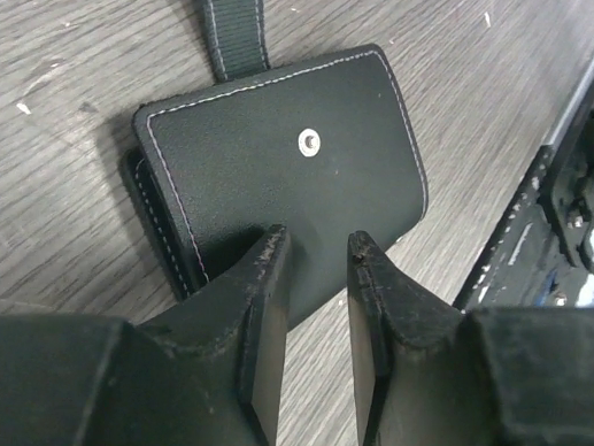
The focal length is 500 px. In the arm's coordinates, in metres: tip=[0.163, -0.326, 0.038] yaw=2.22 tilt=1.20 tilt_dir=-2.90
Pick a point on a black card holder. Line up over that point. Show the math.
Black card holder: at (283, 147)
Spot straight below the gripper: (265, 241)
Gap right in the image ≈ -0.007 m (as if seen from straight overhead; perspective puts the point's pixel right of the landing spot)
Gap up in the image ≈ 0.028 m
Image right, in the arm's axes = (cos(yaw), sin(yaw)) = (cos(2.22), sin(2.22)) = (-0.605, 0.797)
Image up, in the arm's axes = (-sin(yaw), cos(yaw)) = (-0.797, -0.605)
Move = gap right × image right + gap up × image up = -0.007 × (-0.605, 0.797) + 0.028 × (-0.797, -0.605) = (-0.018, -0.023) m
Target = tip + move = (0.163, -0.326) + (-0.018, -0.023) = (0.145, -0.349) m
Length of the move = √((-0.018)² + (-0.023)²) = 0.029 m
Lined up before the move (within 0.02 m)? 0.029 ≥ 0.02, so no
